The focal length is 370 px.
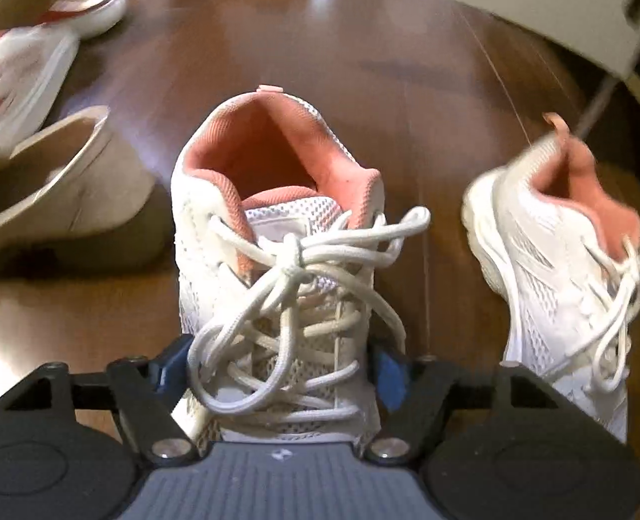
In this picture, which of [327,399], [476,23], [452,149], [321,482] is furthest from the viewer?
[476,23]

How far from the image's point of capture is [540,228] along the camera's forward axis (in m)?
0.17

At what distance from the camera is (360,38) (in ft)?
1.29

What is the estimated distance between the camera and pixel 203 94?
302mm

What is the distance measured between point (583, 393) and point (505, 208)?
114mm

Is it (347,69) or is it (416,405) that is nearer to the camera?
(416,405)

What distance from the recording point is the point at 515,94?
1.254 feet

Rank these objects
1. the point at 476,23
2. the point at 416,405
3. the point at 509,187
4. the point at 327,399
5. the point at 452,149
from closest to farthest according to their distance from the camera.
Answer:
the point at 416,405 < the point at 327,399 < the point at 509,187 < the point at 452,149 < the point at 476,23

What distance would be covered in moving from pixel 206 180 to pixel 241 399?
2.81 inches

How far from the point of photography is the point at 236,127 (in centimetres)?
14.9

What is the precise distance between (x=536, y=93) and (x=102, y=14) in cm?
58.6

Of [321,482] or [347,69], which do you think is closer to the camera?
[321,482]

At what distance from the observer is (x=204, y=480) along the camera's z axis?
48mm

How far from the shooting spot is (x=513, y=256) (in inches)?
7.77

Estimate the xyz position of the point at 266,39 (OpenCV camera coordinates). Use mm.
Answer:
(-55, -250, 366)

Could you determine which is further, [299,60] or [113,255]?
[299,60]

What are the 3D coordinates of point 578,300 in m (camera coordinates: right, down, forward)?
(0.123, 0.020, 0.145)

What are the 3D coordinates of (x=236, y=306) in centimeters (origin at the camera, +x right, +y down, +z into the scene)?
(-2.4, 1.4, 10.6)

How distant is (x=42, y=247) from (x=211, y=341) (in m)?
0.17

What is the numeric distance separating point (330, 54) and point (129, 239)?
11.55 inches

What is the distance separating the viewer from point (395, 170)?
28.0cm

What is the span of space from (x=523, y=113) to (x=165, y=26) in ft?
1.47

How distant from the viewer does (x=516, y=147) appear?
32.4 centimetres
